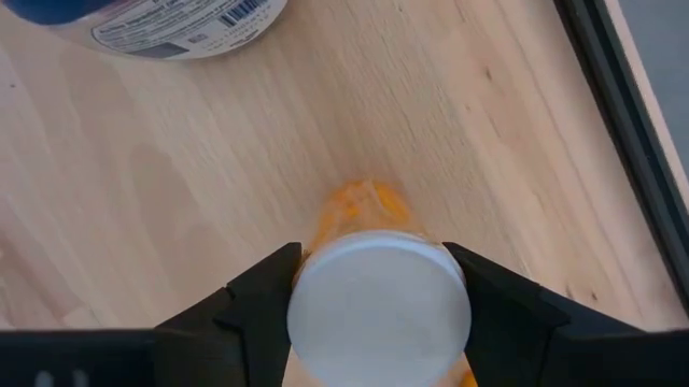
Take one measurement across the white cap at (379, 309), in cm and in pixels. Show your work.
True size ≈ 4.3 cm
Opposite edges: (289, 309), (469, 309)
Apparent size = 469 - 289 = 180 px
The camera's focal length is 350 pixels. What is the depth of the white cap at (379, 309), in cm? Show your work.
Distance = focal length · true size / apparent size = 350 · 4.3 / 180 = 8.4 cm
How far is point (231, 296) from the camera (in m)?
0.069
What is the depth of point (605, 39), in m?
0.252
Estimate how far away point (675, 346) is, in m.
0.039
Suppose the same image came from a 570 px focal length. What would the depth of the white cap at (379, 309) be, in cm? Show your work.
Distance = focal length · true size / apparent size = 570 · 4.3 / 180 = 13.6 cm
